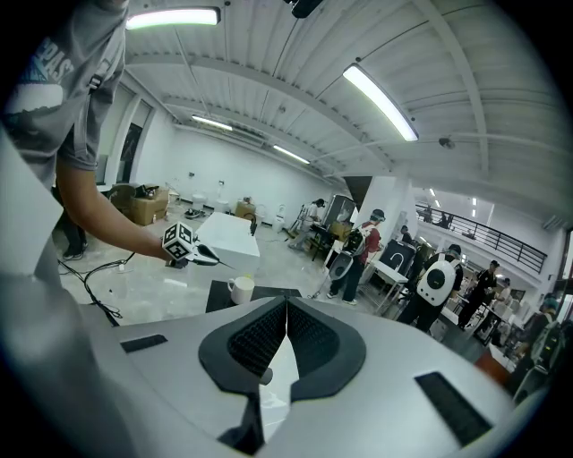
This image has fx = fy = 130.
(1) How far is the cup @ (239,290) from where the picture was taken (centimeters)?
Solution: 47cm.
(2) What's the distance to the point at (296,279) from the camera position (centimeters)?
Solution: 232cm.
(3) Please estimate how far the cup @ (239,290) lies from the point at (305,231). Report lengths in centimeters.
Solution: 312cm.
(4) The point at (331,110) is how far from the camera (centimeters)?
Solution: 163cm.
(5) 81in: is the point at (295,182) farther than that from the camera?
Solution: Yes.
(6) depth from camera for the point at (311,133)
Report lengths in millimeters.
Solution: 2616mm.
